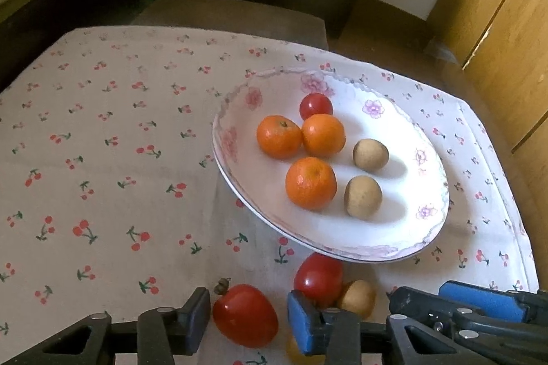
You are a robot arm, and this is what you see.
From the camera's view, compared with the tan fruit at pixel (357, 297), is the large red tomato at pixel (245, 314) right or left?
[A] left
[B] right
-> A
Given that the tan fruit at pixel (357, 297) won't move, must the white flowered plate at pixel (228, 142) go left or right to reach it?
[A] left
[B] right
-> B
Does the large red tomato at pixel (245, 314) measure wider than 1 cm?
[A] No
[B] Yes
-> B
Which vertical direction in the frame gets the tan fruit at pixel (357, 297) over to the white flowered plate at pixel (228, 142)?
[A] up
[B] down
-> A
